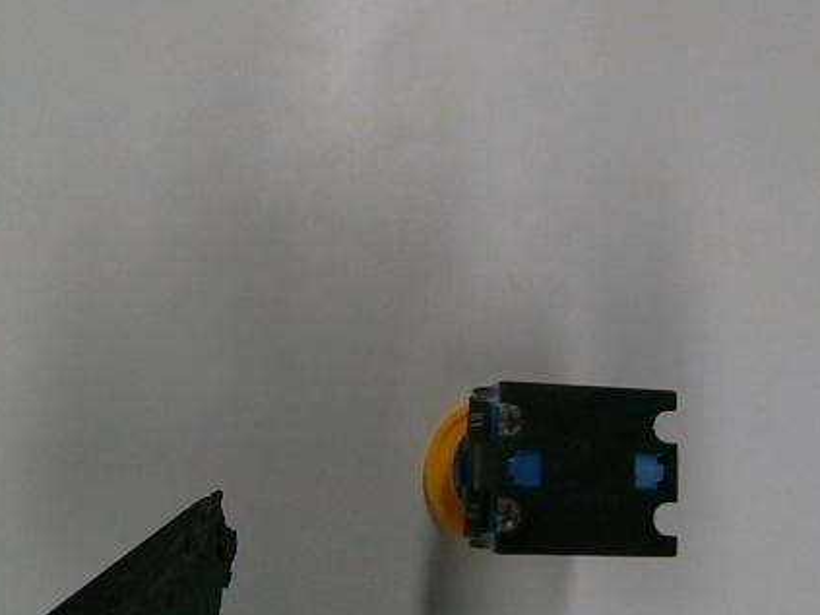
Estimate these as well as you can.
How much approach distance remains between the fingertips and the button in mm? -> approx. 29 mm
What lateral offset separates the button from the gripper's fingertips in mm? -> right by 10 mm
